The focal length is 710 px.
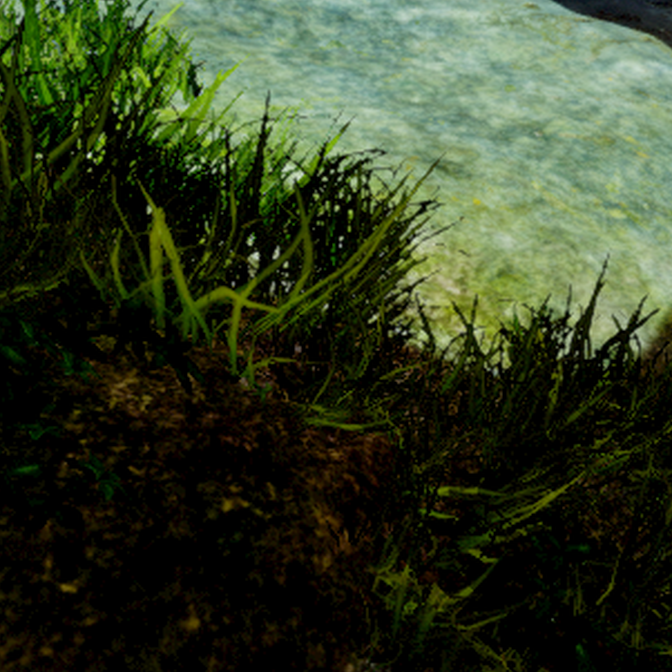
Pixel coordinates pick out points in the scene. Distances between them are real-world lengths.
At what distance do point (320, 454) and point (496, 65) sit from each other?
370 centimetres

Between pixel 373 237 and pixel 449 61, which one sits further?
pixel 449 61

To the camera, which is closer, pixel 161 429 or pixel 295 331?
pixel 161 429

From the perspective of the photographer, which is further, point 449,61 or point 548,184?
point 449,61

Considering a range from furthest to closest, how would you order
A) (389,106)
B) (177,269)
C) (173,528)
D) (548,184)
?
(389,106)
(548,184)
(177,269)
(173,528)

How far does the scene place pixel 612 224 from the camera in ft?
9.41

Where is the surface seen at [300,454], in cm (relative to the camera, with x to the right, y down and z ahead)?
(-6, 20, 135)

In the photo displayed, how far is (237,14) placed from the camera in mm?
4542

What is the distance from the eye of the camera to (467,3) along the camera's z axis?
16.3ft

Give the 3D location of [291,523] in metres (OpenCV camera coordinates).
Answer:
(-0.07, 0.29, 1.24)

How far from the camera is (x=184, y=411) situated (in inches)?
52.2

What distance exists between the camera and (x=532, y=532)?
1.41m

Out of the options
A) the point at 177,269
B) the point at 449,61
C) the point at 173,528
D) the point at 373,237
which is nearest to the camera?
the point at 173,528

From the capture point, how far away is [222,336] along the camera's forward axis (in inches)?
58.6

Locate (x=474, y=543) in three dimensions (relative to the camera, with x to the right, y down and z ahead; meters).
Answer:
(0.24, 0.34, 1.27)

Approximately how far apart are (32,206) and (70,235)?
0.08 m

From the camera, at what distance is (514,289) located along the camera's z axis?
2.40m

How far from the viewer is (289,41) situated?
14.5 feet

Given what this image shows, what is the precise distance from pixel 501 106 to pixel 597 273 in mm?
1585

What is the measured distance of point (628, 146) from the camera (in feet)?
11.4

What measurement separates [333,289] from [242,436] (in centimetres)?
36

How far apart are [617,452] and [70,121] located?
1553 mm

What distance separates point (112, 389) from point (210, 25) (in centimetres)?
374
